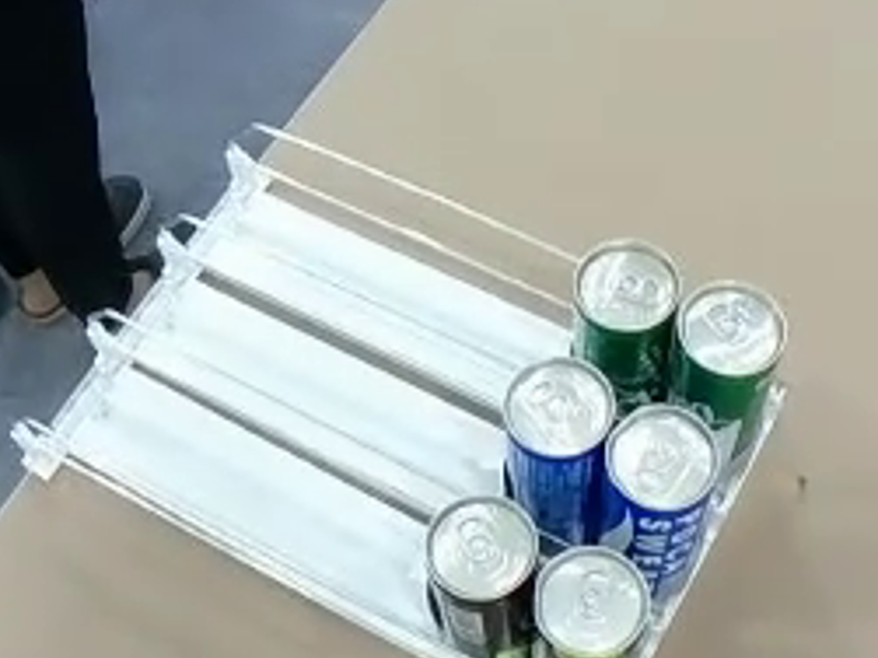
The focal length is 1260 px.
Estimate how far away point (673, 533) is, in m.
0.574
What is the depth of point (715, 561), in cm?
68.5
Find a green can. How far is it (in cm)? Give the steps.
Location: (624, 285)
Opposite edges: (575, 327), (673, 327)
Size in pixels = 673 - 575 = 98 px
True size ~ 4.7 cm
Distance from the camera = focal length * true size / size in pixels = 1260 * 4.7 / 98 = 60.4 cm
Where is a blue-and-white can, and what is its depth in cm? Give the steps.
Location: (662, 460)
Opposite edges: (607, 498), (709, 504)
Size in pixels = sqrt((709 - 607)**2 + (504 - 498)**2) = 102 px
True size ~ 4.5 cm
Distance from the camera = focal length * true size / size in pixels = 1260 * 4.5 / 102 = 55.6 cm
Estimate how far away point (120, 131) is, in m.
2.006
